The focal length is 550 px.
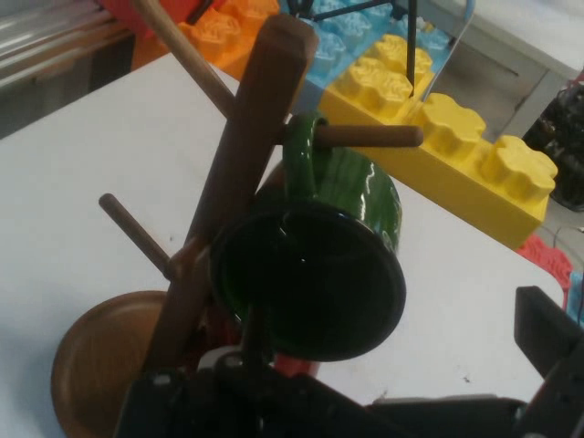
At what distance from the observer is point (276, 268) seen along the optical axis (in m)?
0.26

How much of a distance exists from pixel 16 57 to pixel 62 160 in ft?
0.79

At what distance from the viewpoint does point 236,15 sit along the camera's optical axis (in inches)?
36.00

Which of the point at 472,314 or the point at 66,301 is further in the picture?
the point at 472,314

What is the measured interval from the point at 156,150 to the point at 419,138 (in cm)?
44.4

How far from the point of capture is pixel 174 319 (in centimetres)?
28.3

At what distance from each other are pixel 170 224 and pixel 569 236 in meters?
1.61

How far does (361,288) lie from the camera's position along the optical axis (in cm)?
24.5

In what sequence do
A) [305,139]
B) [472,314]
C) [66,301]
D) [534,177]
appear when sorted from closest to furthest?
[305,139] < [66,301] < [472,314] < [534,177]

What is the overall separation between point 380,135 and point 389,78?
0.80m

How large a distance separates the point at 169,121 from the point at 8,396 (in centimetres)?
35.2

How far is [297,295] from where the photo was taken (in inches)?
10.16

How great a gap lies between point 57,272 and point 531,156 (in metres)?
0.80

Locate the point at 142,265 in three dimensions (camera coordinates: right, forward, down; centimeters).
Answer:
(-13.3, 49.1, 4.2)

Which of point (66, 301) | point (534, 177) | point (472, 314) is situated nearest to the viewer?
point (66, 301)

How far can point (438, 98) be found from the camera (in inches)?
38.87

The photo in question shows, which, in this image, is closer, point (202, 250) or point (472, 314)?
point (202, 250)

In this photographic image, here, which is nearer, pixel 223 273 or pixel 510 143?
pixel 223 273

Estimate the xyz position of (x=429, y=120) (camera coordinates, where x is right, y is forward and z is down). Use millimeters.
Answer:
(230, 934, -165)

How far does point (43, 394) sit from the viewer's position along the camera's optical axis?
15.24 inches

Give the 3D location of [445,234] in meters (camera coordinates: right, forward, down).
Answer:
(0.186, 0.674, 0.020)

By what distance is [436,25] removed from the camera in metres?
1.22

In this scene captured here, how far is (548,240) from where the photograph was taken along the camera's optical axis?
1.74 meters
